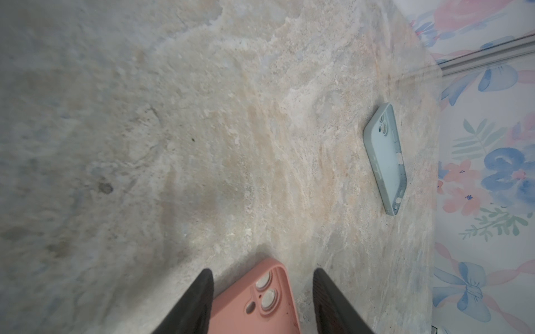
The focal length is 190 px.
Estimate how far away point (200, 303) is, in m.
0.074
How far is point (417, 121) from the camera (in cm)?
37.5
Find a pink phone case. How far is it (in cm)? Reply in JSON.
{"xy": [240, 314], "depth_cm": 12.9}
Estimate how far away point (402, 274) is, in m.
0.353
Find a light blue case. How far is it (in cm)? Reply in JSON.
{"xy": [381, 138], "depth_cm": 26.1}
